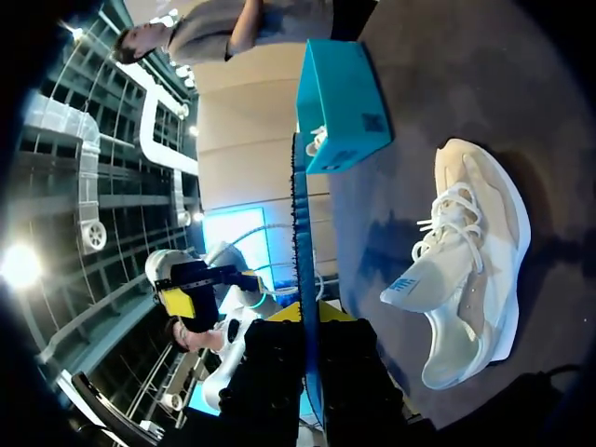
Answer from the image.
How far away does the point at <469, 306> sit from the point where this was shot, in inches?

4.5 inches

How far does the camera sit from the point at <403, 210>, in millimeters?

368 millimeters

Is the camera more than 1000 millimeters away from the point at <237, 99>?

yes

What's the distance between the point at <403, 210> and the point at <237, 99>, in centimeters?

221.0 centimeters

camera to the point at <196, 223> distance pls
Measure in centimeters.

565.1 centimeters

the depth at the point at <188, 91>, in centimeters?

398.3 centimeters

